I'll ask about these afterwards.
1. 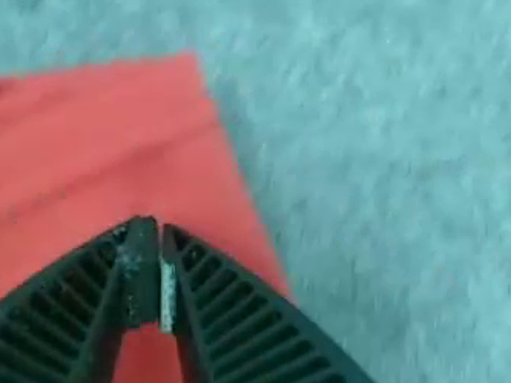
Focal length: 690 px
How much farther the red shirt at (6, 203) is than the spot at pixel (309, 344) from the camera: 1.9 inches.
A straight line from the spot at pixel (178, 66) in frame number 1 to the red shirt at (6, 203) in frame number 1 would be 2.2 inches long.
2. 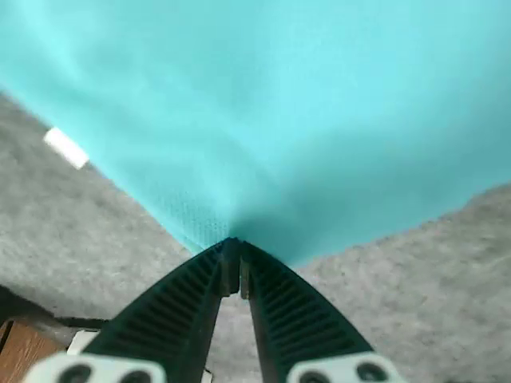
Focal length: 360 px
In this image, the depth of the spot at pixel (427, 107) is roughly 4.1 inches.
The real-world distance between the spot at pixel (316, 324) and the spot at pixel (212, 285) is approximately 1.3 inches.
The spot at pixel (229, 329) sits 8.5 inches from the camera.
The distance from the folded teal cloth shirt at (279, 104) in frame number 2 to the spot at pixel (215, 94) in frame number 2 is 0.8 inches.
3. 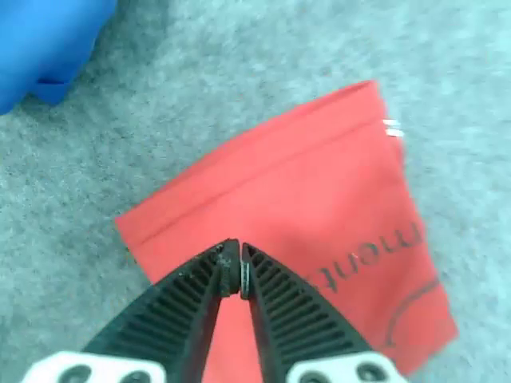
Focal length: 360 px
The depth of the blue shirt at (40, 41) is 5.6 inches.
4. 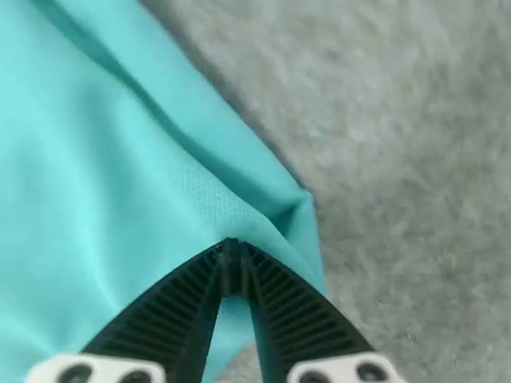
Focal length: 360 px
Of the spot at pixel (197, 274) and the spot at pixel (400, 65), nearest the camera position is the spot at pixel (197, 274).
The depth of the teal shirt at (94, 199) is 5.1 inches.
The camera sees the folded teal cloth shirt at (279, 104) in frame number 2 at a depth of 4.4 inches.
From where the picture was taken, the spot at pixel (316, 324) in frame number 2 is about 3.5 inches away.
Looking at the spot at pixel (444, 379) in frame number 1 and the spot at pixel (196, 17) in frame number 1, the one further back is the spot at pixel (444, 379) in frame number 1.
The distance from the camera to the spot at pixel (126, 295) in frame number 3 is 7.9 inches.
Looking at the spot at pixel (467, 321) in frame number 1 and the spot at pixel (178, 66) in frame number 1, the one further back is the spot at pixel (467, 321) in frame number 1.
